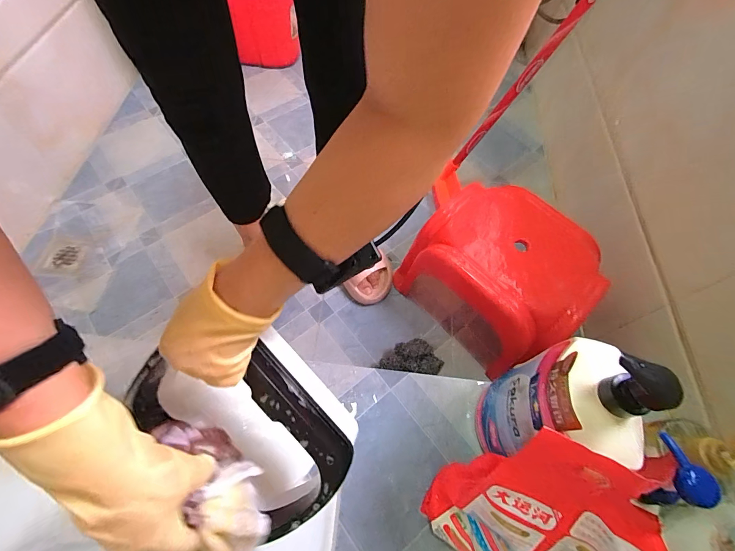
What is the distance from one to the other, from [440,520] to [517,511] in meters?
0.148

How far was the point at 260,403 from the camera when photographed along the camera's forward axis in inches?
13.45

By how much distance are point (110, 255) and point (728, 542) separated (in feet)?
3.681

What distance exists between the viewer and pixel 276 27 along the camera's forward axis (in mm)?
1166

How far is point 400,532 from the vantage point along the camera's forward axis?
468 mm

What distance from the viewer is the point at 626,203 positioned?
2.301ft

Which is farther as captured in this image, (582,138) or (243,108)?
(582,138)

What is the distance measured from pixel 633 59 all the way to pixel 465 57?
2.846 feet

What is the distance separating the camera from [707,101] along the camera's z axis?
1.925ft

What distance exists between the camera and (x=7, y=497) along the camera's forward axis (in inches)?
18.64

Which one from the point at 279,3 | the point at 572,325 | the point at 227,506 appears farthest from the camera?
the point at 279,3

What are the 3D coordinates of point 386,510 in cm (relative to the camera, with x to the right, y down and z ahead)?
(2.6, 32.9, 47.9)

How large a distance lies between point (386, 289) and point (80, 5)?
1.070m

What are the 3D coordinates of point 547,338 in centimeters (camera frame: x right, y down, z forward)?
(31.5, 11.1, 60.1)

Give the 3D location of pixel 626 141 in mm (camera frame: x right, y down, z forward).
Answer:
(559, -290, 741)

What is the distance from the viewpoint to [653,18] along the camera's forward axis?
70.7cm

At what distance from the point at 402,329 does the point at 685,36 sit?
0.773 m

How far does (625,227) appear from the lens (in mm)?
705

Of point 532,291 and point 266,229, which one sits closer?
point 266,229

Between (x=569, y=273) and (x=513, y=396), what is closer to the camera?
(x=513, y=396)

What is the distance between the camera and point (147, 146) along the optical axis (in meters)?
1.000

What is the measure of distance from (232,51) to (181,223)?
1.757 feet

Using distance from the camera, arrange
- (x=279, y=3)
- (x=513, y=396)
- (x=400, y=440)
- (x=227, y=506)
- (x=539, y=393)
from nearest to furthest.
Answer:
1. (x=227, y=506)
2. (x=539, y=393)
3. (x=513, y=396)
4. (x=400, y=440)
5. (x=279, y=3)
